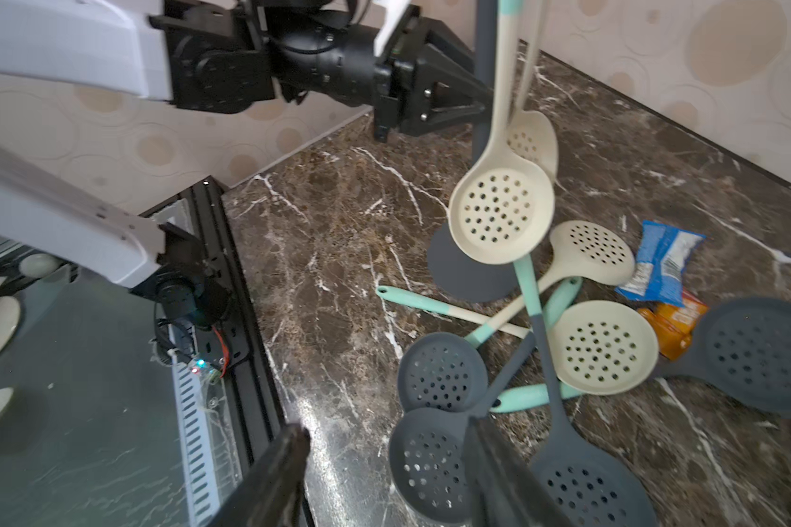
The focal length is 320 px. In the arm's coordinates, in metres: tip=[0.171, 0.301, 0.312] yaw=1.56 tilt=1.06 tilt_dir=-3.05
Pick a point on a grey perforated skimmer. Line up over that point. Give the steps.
Grey perforated skimmer: at (428, 457)
Where the gripper would land: (438, 467)
Offset right in the image ≈ -0.009 m
Offset up in the image ≈ 0.008 m
Image right, in the arm's axes = (cos(yaw), sin(yaw)) = (cos(1.56), sin(1.56)) = (0.011, 1.000)
Image up, in the arm's axes = (-sin(yaw), cos(yaw)) = (-1.000, 0.011)
Move = offset right × image right + offset up × image up = -0.009 × (0.011, 1.000) + 0.008 × (-1.000, 0.011) = (-0.008, -0.009) m
Goal = tip + move = (0.171, 0.301) + (-0.008, -0.009) = (0.163, 0.292) m
Distance to move = √((-0.008)² + (-0.009)²) = 0.012 m
Lined up before the move (within 0.02 m)? 0.012 < 0.02, so yes
